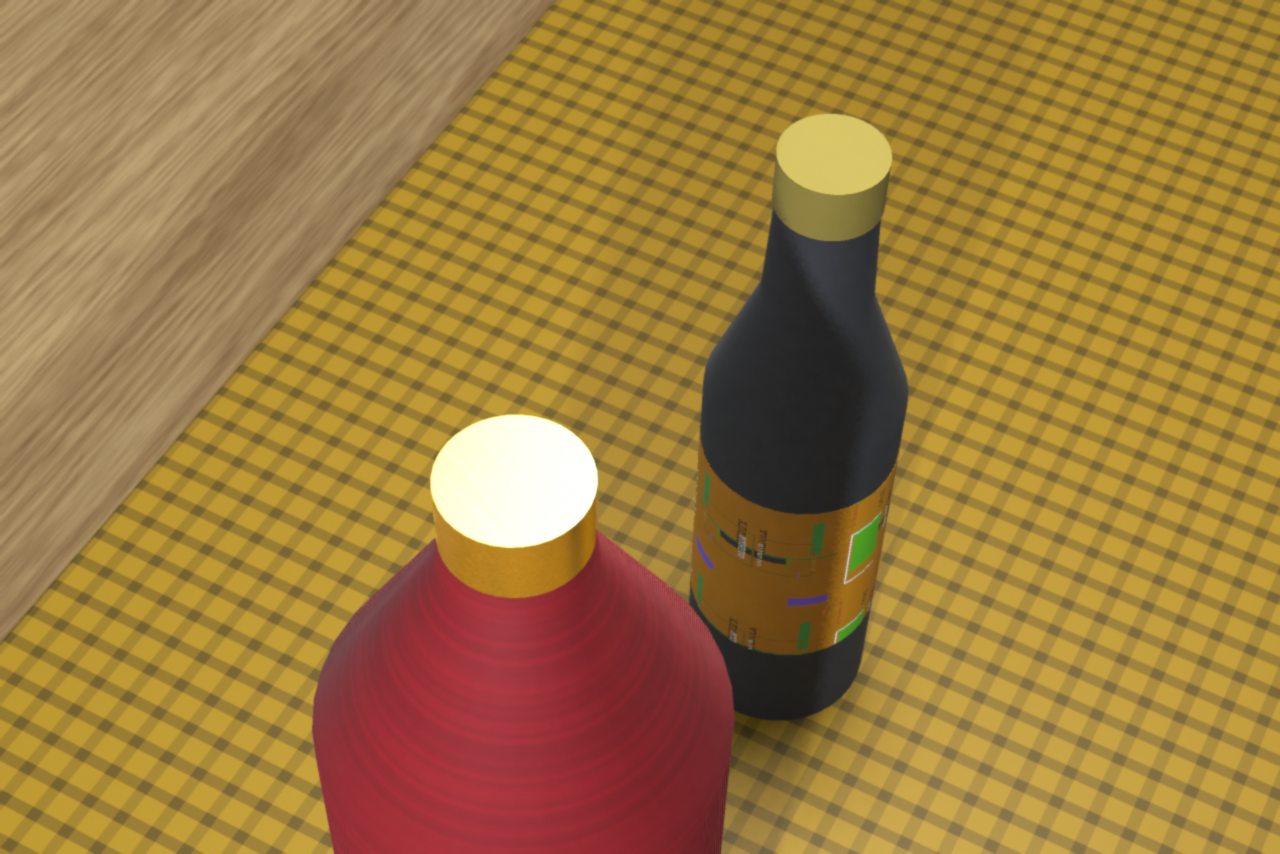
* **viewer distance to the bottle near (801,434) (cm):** 61
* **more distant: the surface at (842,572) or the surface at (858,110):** surface at (858,110)
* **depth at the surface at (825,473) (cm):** 62
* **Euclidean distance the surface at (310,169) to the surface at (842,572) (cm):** 130
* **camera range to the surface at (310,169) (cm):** 189
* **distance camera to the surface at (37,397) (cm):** 172
